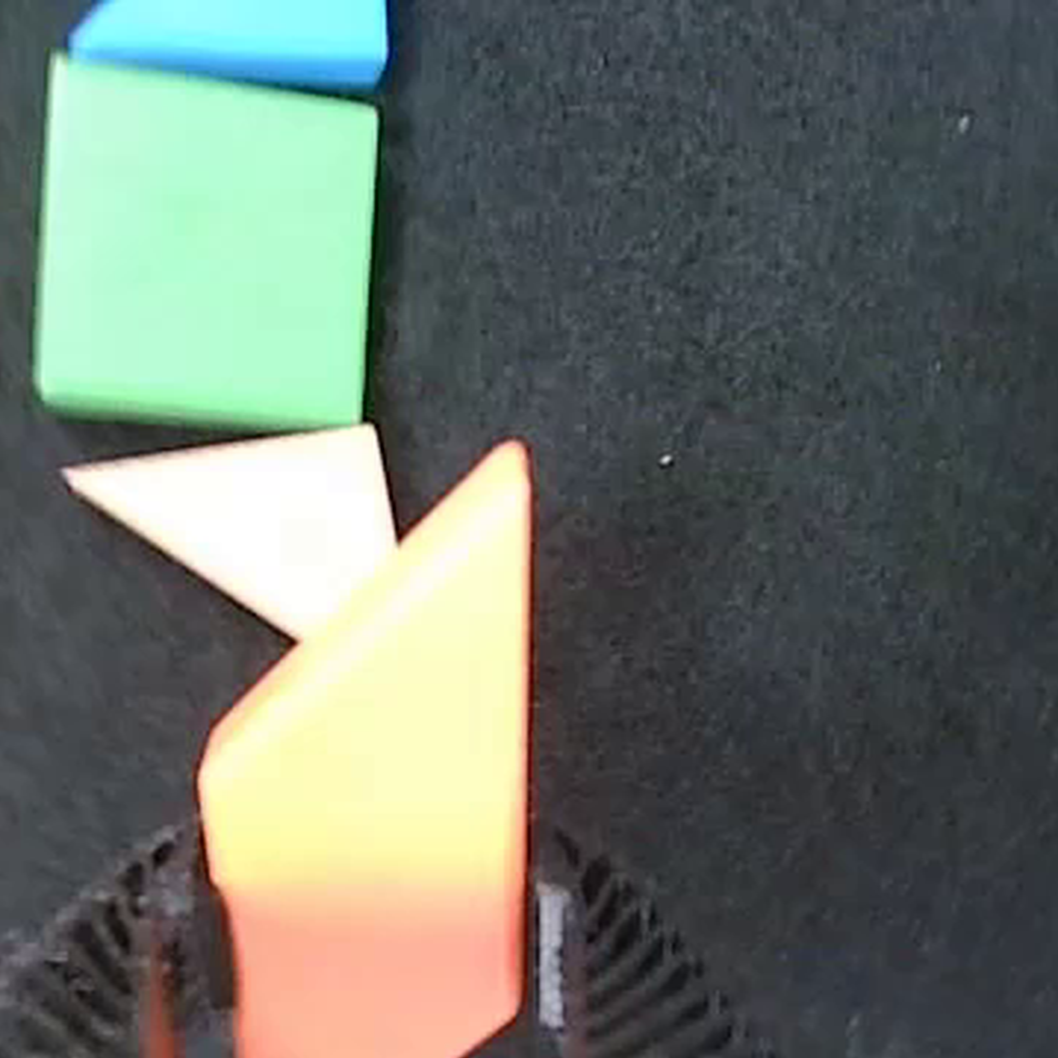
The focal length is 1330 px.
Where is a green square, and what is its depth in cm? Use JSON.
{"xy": [210, 246], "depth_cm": 15.2}
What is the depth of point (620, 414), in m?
0.168
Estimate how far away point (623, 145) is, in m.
0.166
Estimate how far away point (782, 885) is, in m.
0.174
